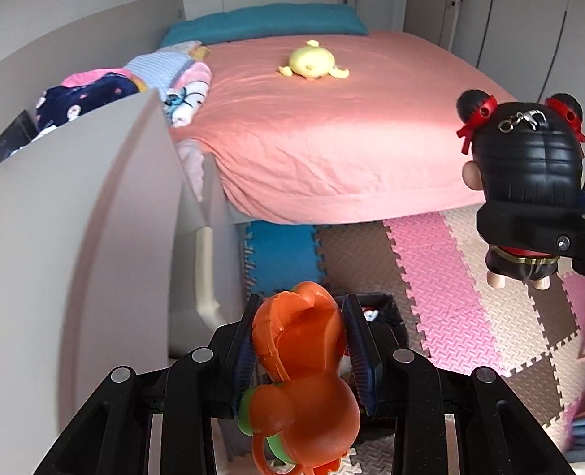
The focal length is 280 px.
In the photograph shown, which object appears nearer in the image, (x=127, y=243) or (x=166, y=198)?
(x=127, y=243)

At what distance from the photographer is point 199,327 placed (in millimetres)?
497

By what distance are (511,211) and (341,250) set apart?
3.010 ft

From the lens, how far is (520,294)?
0.802m

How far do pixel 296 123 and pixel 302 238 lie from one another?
0.444 meters

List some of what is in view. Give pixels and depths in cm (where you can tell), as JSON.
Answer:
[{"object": "white cabinet", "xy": [56, 248]}, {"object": "orange plastic toy animal", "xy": [303, 369], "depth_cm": 8.4}, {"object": "yellow plush toy", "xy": [309, 61], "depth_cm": 85.8}, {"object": "salmon sheet", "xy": [338, 135], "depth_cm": 73.4}, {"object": "dark bin", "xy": [382, 315], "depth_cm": 65.0}]

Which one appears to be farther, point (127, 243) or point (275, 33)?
point (275, 33)

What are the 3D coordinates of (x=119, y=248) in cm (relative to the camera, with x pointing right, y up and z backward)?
(-15.2, -0.8, -20.7)

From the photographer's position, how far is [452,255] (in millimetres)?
938

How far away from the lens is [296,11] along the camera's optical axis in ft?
4.441

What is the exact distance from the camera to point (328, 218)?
957 millimetres

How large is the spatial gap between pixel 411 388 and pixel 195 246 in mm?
514

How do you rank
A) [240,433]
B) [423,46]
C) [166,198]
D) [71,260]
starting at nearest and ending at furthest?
[71,260], [166,198], [240,433], [423,46]

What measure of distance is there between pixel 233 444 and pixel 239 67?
1.390 metres

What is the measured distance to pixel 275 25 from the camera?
4.409 feet

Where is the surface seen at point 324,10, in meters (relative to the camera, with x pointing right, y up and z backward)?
(0.191, 1.526, -1.385)

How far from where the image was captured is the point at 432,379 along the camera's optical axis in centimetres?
6.0

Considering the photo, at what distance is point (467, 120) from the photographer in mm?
88
